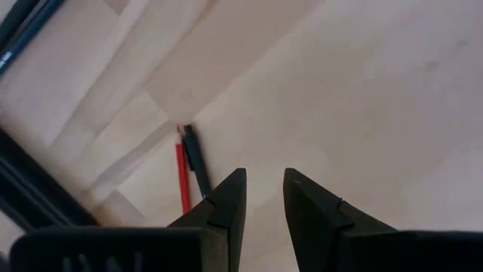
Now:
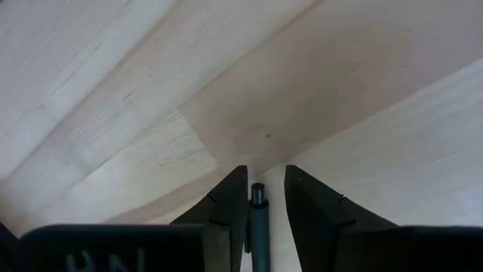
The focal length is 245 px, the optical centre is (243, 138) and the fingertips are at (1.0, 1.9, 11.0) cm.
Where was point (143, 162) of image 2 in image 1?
[127, 121]
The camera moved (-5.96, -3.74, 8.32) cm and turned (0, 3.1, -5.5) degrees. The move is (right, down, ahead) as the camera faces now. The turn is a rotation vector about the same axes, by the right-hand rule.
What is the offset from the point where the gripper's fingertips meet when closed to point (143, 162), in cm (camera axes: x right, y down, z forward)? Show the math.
Same point in image 1: (127, 121)
Lens distortion: small
With the camera's turn undone = (127, 121) rotated by (0, -3.1, 5.5) degrees = (113, 109)
Parallax in y = 109 - 162 = -53 px
Pixels from centre = 109 - 138 = -29 px
Depth = (focal length × move down - pixels from centre × move ahead) / parallax = (245 × (-3.74) - (-29) × 8.32) / (-53) = (-916.3 - (-241.28)) / (-53) = -675.02 / (-53) = 12.7 cm
Right of the camera = (x - centre x) × depth / focal length = (143 - 243) × 12.7 / 245 = -5.2 cm
Down from the camera = (y - centre y) × depth / focal length = (162 - 138) × 12.7 / 245 = 1.2 cm
Offset = (right, down, depth) - fingertips = (-5.2, 1.2, 12.7) - (1.0, 1.9, 11.0) = (-6.2, -0.7, 1.7) cm
Between the fingers? no
